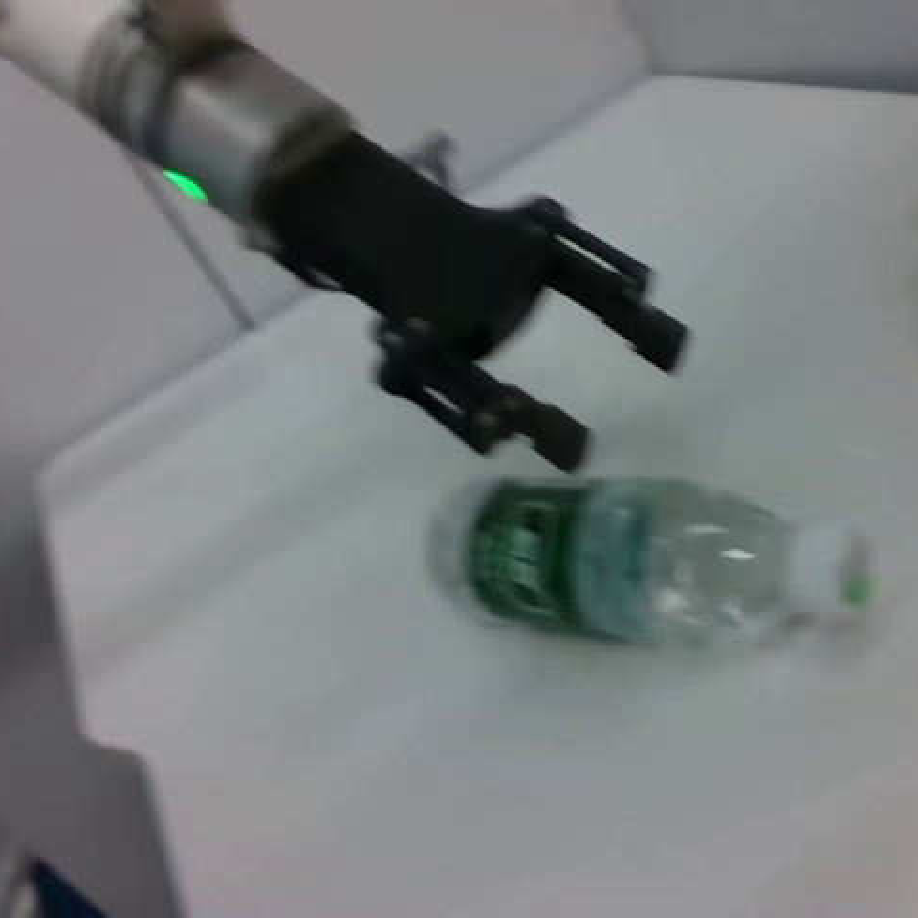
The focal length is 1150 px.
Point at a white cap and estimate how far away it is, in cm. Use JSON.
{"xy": [830, 584], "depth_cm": 37.4}
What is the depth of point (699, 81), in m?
0.94
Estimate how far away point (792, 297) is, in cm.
60.0
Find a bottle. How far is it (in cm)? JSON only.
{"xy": [633, 559], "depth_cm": 40.1}
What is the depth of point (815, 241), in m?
0.64
